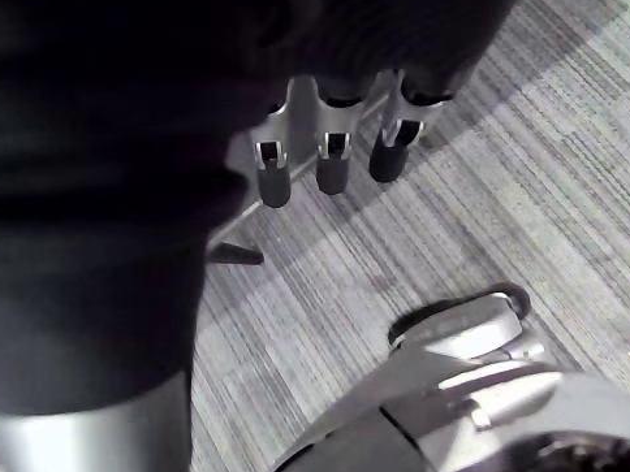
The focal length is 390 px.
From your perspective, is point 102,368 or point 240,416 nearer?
point 102,368

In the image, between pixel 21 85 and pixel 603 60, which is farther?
pixel 603 60

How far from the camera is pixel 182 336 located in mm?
65

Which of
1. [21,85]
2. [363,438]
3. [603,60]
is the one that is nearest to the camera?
[21,85]

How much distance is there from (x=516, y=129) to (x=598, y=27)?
0.523 feet

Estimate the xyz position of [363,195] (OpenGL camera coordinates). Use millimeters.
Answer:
(75, 62, -627)

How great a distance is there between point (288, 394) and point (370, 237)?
279mm

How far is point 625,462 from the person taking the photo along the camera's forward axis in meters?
0.15

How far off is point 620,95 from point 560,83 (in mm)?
74

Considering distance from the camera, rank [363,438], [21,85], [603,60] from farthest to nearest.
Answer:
[603,60] → [363,438] → [21,85]

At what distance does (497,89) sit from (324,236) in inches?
12.73

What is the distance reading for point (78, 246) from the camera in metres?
0.05

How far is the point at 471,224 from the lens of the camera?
0.59m

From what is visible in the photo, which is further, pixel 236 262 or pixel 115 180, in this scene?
pixel 236 262

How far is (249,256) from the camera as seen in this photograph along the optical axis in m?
0.61

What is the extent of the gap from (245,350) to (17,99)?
63.0 centimetres

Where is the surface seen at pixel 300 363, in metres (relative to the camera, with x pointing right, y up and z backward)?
(-0.024, -0.201, -0.602)

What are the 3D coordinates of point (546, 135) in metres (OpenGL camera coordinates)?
(0.317, 0.136, -0.581)

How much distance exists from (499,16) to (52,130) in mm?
80

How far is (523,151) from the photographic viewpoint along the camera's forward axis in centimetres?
58.8

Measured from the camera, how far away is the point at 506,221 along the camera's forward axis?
1.915 ft

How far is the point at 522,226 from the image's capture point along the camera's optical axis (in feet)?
1.90

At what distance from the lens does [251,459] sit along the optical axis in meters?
0.60
